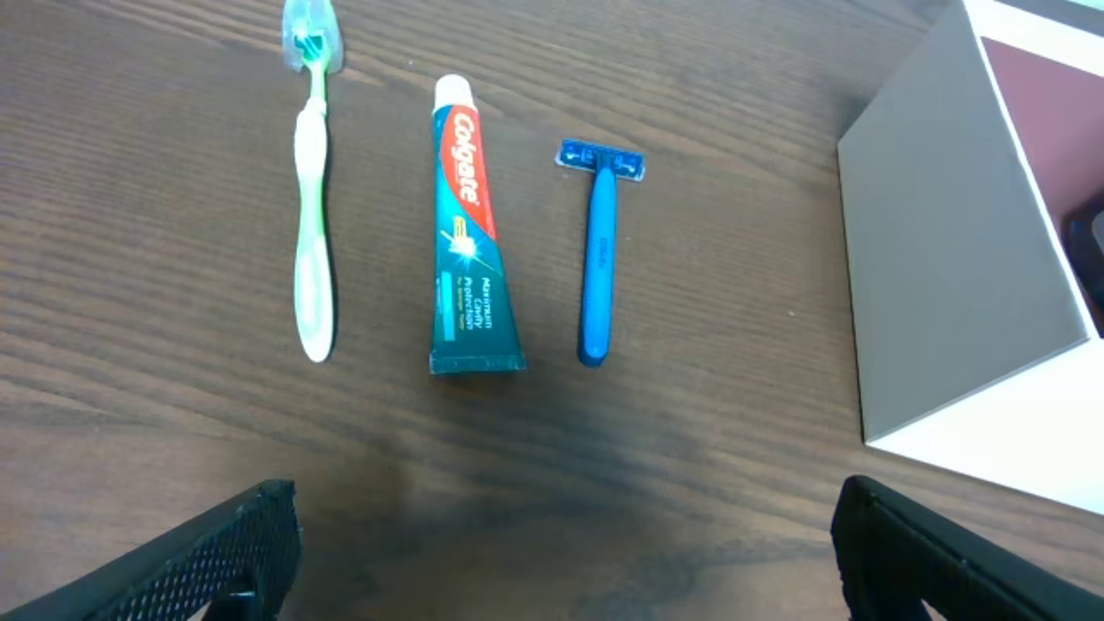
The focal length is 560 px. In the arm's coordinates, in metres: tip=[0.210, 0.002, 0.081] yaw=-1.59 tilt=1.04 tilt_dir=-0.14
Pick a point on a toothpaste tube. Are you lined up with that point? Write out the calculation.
Toothpaste tube: pixel (476, 345)
Where the gripper would land, going straight down: (487, 580)
Gap right in the image ≈ -0.010 m
Gap up in the image ≈ 0.077 m
Image right, in the arm's axes = (cos(yaw), sin(yaw)) = (cos(-1.59), sin(-1.59)) = (-0.019, -1.000)
Image up, in the arm's axes = (-sin(yaw), cos(yaw)) = (1.000, -0.019)
Move = gap right * image right + gap up * image up = -0.010 * (-0.019, -1.000) + 0.077 * (1.000, -0.019) = (0.077, 0.009) m
New position = tip + move = (0.210, 0.002) + (0.077, 0.009) = (0.287, 0.011) m
Length of the move = sqrt(0.077^2 + 0.009^2) = 0.078 m
Lined up (within 0.02 m)? 0.078 >= 0.02, so no
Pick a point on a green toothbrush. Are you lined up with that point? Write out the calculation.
Green toothbrush: pixel (313, 37)
Where the gripper would land, going straight down: (487, 580)
Gap right in the image ≈ -0.100 m
Gap up in the image ≈ 0.224 m
Image right, in the arm's axes = (cos(yaw), sin(yaw)) = (cos(-1.59), sin(-1.59)) = (-0.019, -1.000)
Image up, in the arm's axes = (-sin(yaw), cos(yaw)) = (1.000, -0.019)
Move = gap right * image right + gap up * image up = -0.100 * (-0.019, -1.000) + 0.224 * (1.000, -0.019) = (0.226, 0.096) m
New position = tip + move = (0.210, 0.002) + (0.226, 0.096) = (0.436, 0.098) m
Length of the move = sqrt(0.226^2 + 0.096^2) = 0.246 m
Lined up (within 0.02 m)? 0.246 >= 0.02, so no
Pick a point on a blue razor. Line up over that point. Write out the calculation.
Blue razor: pixel (614, 164)
Where the gripper would land, going straight down: (487, 580)
Gap right in the image ≈ 0.047 m
Gap up in the image ≈ 0.182 m
Image right, in the arm's axes = (cos(yaw), sin(yaw)) = (cos(-1.59), sin(-1.59)) = (-0.019, -1.000)
Image up, in the arm's axes = (-sin(yaw), cos(yaw)) = (1.000, -0.019)
Move = gap right * image right + gap up * image up = 0.047 * (-0.019, -1.000) + 0.182 * (1.000, -0.019) = (0.181, -0.050) m
New position = tip + move = (0.210, 0.002) + (0.181, -0.050) = (0.391, -0.048) m
Length of the move = sqrt(0.181^2 + (-0.050)^2) = 0.188 m
Lined up before the move (within 0.02 m)? 0.188 >= 0.02, so no
